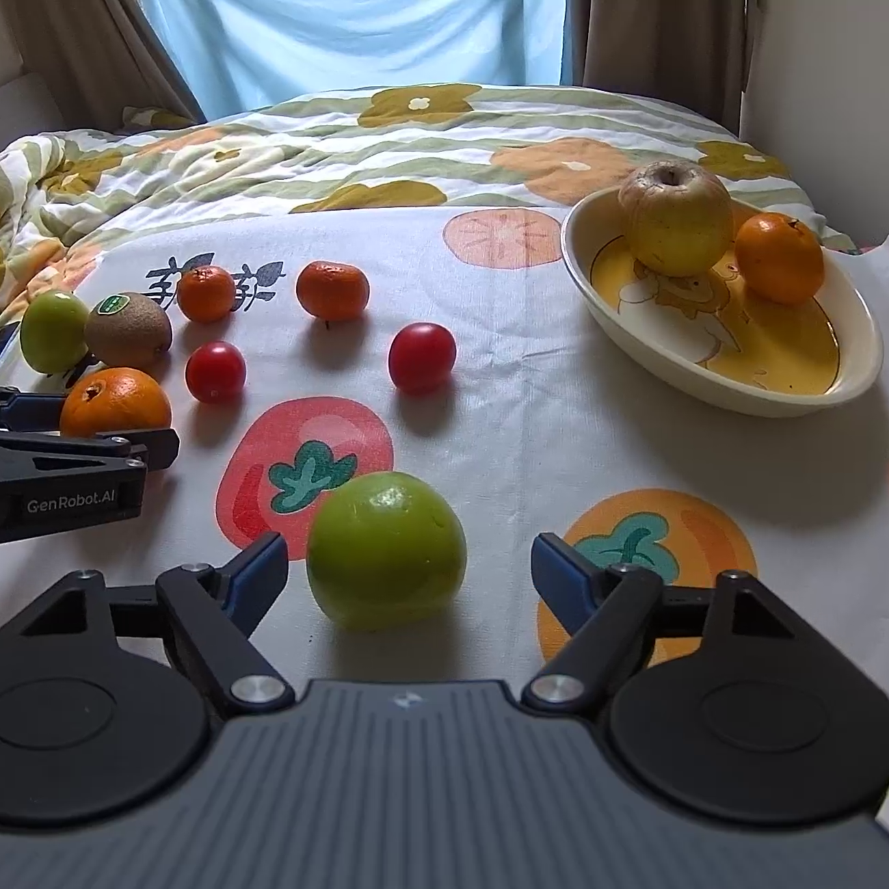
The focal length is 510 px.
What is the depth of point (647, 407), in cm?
21.8
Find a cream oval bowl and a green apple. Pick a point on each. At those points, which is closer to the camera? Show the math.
Cream oval bowl: pixel (810, 404), depth ≈ 16.8 cm
Green apple: pixel (387, 548), depth ≈ 12.2 cm
Comparison: 12.2 < 16.8
Closer: green apple
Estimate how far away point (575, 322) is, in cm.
25.7
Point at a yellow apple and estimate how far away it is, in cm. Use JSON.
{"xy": [676, 216], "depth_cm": 22.6}
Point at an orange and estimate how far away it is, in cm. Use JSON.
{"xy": [779, 257], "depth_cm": 21.8}
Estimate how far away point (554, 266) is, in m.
0.29
